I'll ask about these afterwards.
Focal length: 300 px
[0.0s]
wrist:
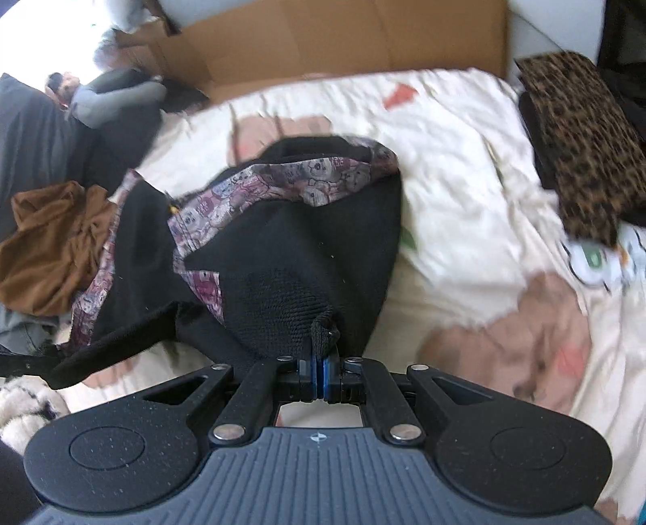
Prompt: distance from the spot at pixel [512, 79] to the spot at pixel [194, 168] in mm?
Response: 607 mm

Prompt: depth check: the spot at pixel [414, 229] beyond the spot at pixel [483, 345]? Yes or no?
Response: yes

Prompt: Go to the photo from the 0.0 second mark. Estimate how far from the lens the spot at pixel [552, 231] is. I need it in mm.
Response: 277 mm

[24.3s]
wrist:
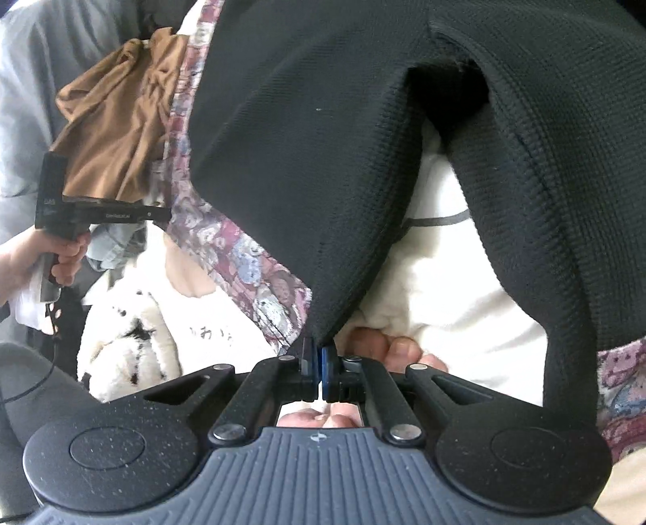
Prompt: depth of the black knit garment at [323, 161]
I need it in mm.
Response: 154 mm

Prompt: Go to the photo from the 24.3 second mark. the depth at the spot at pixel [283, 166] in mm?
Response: 175 mm

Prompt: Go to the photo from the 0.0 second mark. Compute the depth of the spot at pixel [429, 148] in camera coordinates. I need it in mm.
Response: 376 mm

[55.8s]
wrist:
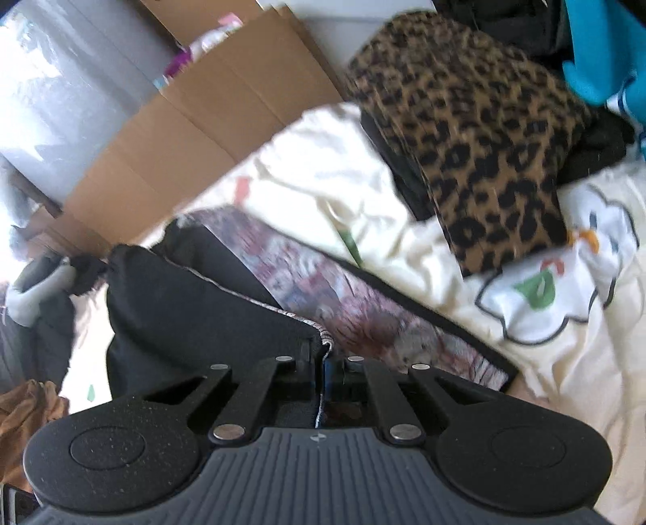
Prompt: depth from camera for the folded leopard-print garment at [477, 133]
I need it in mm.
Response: 191 mm

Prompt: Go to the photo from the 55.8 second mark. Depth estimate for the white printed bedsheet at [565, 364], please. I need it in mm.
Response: 135 mm

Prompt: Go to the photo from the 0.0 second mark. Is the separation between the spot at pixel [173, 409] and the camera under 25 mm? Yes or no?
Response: no

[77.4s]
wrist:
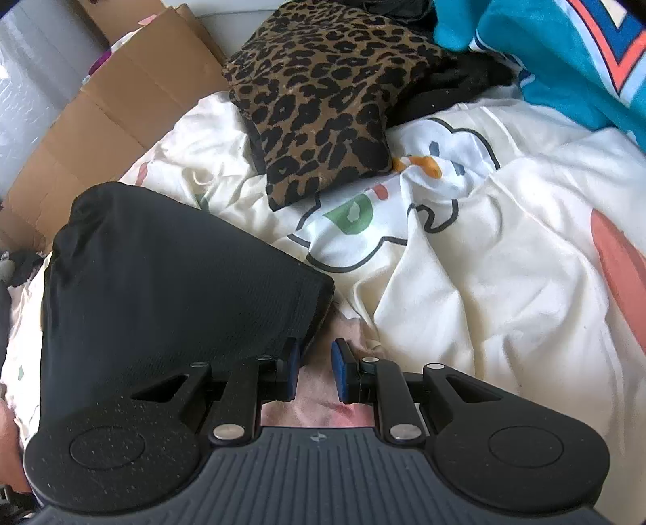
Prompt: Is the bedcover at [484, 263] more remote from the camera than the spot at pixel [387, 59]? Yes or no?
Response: no

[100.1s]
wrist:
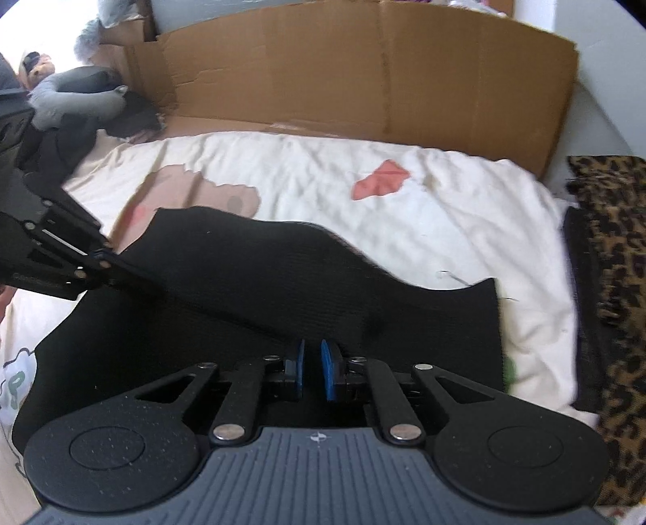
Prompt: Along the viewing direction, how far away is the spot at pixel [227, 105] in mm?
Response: 501 mm

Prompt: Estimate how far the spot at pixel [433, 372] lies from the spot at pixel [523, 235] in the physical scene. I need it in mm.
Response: 243 mm

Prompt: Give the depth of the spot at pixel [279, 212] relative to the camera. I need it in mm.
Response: 305 mm

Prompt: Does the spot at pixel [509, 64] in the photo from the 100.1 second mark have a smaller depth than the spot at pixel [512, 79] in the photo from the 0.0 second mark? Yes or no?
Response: yes

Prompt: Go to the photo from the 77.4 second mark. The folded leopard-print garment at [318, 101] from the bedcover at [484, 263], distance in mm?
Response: 175 mm

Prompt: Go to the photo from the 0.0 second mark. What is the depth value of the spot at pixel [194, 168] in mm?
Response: 490 mm

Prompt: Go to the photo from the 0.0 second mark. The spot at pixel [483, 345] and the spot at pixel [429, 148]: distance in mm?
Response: 271 mm

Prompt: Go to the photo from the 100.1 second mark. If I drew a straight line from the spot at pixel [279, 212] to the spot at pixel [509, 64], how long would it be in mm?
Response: 314 mm

